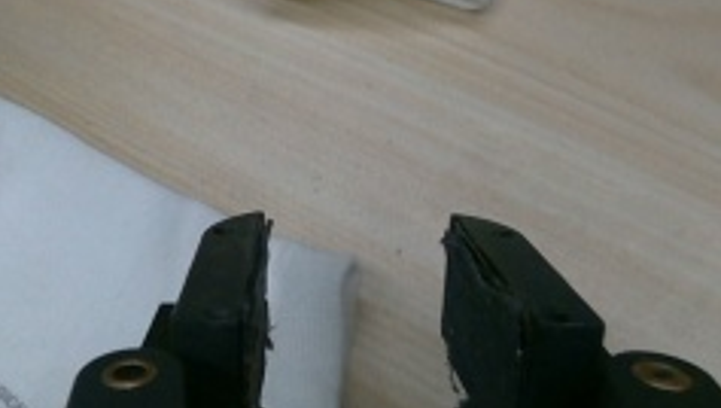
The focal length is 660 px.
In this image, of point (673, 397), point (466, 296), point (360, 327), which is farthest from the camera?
point (360, 327)

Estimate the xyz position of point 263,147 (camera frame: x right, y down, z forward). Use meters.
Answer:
(-0.025, -0.014, 0.168)

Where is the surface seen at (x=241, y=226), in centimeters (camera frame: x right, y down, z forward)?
(-1.7, 0.3, 9.3)

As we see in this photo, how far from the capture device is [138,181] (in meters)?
0.162

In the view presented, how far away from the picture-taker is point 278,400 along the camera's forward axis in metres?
0.140

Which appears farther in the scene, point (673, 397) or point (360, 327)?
point (360, 327)

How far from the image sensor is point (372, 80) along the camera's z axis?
0.579 feet

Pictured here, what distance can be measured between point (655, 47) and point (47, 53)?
166 millimetres

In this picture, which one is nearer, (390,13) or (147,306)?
(147,306)

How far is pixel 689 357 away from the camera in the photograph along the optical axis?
14.3cm

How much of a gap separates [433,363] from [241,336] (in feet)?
0.264

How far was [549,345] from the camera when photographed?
0.071 m

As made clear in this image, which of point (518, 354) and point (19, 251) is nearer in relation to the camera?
point (518, 354)

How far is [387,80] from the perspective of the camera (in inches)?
6.95

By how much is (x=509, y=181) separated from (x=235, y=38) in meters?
0.084

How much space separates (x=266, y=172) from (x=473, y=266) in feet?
0.289

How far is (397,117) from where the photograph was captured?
0.171 metres

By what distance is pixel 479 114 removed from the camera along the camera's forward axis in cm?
17.1

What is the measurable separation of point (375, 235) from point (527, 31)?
2.82 inches

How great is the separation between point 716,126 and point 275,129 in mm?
107

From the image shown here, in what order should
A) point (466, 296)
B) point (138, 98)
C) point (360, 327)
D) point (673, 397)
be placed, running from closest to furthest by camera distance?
1. point (673, 397)
2. point (466, 296)
3. point (360, 327)
4. point (138, 98)

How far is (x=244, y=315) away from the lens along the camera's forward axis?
0.236 feet

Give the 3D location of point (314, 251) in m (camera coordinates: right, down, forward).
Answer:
(-0.011, 0.011, 0.155)
